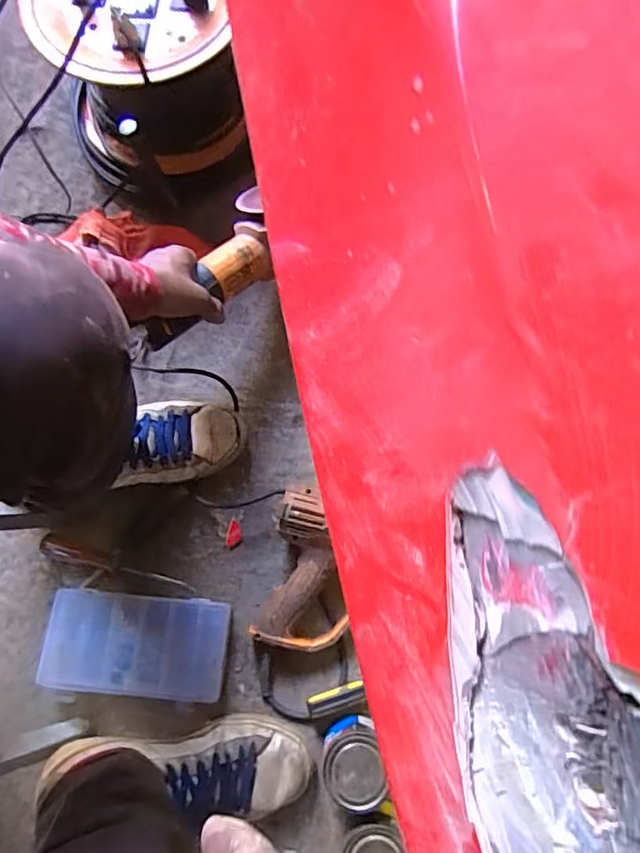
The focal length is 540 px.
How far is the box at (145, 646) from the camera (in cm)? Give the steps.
Edge pixels: (43, 635), (228, 652)
Real size parallel to the image plane ≈ 21.8 cm
Apparent size = sqrt((228 - 43)^2 + (652 - 635)^2) = 186 px
Depth = focal length * real size / apparent size = 540 * 21.8 / 186 = 63.3 cm
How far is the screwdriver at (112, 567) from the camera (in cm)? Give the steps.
Edge pixels: (40, 543), (196, 595)
Real size parallel to the image plane ≈ 20.2 cm
Apparent size = sqrt((196 - 40)^2 + (595 - 543)^2) = 164 px
Depth = focal length * real size / apparent size = 540 * 20.2 / 164 = 66.5 cm
